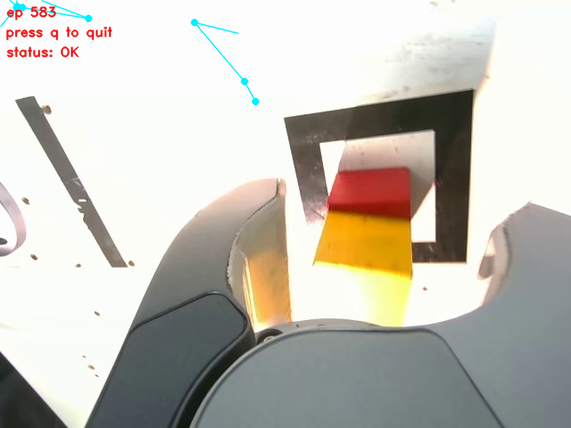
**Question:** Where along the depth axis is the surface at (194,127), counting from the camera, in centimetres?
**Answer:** 21.6

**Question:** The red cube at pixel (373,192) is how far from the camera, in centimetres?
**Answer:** 17.7

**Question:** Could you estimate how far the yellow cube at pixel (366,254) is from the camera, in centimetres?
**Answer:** 14.6

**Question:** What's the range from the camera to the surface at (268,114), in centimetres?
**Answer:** 19.9

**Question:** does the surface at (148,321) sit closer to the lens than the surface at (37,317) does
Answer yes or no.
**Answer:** yes

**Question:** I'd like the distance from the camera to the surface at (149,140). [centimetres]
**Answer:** 23.0

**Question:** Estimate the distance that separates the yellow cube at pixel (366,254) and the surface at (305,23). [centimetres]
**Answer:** 11.6

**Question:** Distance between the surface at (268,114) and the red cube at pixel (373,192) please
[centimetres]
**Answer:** 7.5

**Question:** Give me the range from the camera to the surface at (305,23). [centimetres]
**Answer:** 17.0

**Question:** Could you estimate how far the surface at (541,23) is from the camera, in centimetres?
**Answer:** 14.6

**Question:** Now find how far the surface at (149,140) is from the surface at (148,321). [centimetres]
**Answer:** 18.6

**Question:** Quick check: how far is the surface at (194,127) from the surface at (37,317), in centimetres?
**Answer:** 33.8

